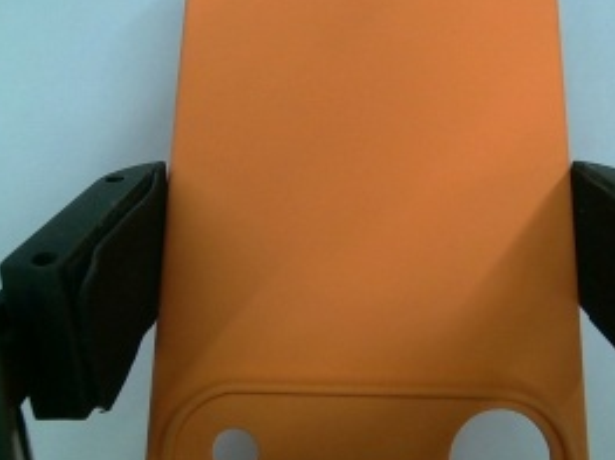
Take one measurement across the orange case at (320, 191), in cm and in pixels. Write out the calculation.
Real size ≈ 6.9 cm
Edges: (171, 191), (569, 191)
Size in pixels = 569 - 171 = 398 px
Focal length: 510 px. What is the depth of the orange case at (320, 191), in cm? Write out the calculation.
Distance from the camera = focal length × real size / size in pixels = 510 × 6.9 / 398 = 8.8 cm
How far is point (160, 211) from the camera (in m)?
0.088
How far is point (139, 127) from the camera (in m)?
0.144
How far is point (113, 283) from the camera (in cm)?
7.2
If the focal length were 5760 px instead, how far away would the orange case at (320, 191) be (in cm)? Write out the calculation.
Distance from the camera = focal length × real size / size in pixels = 5760 × 6.9 / 398 = 99.9 cm
